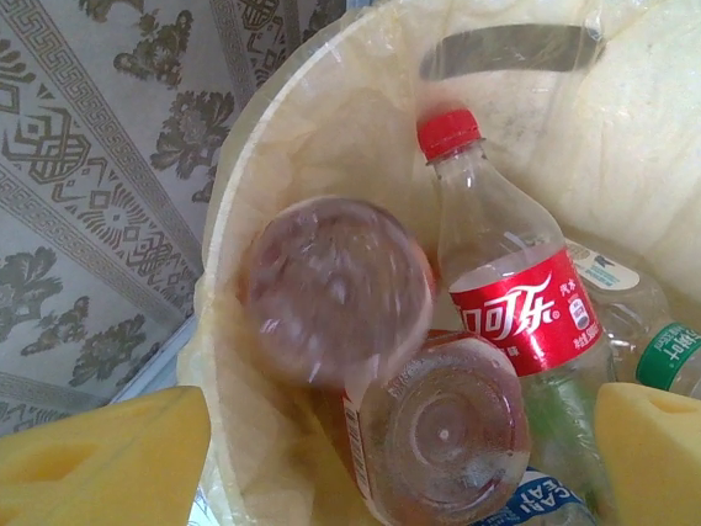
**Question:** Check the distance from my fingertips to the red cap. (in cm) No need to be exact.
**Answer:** 17 centimeters

